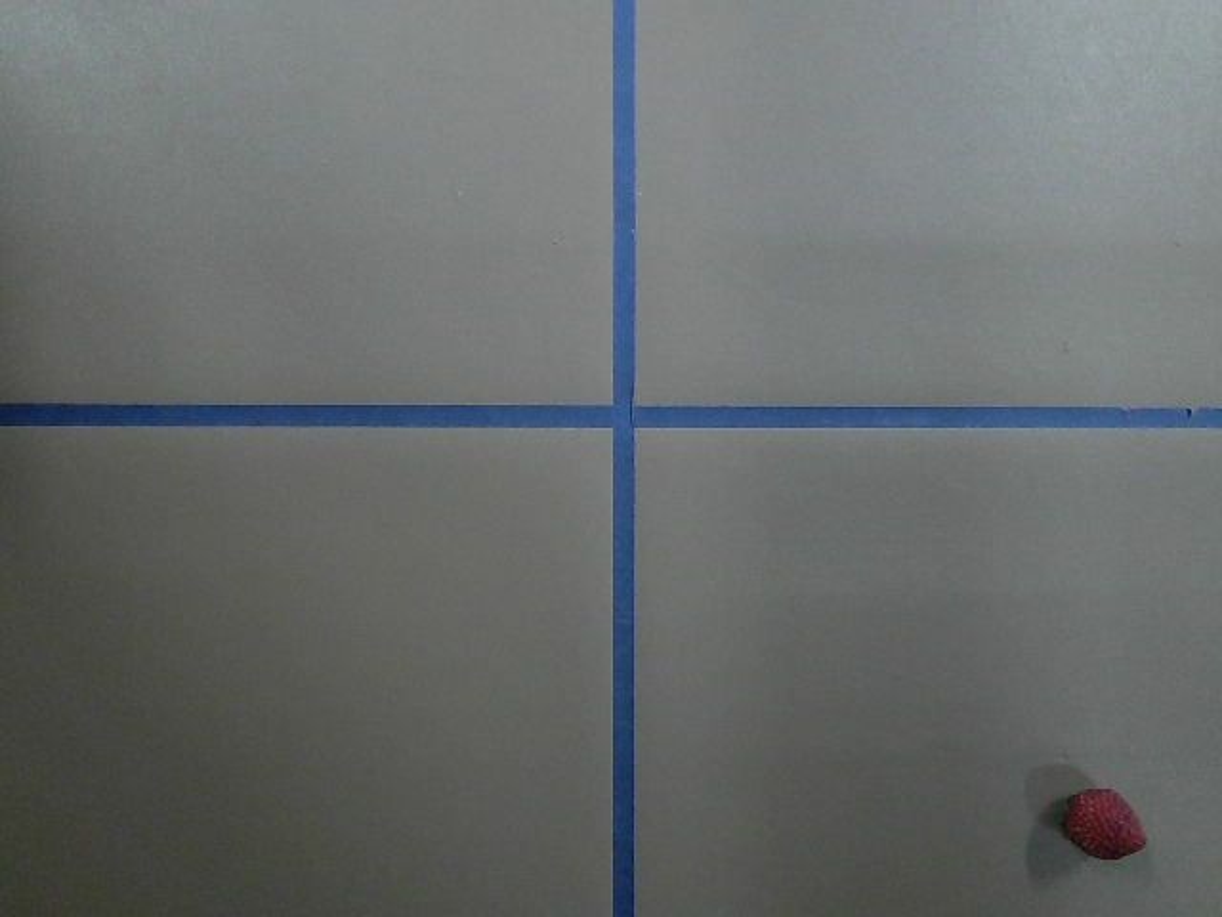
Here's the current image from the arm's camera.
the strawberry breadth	1.1 in
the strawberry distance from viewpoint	15.3 in
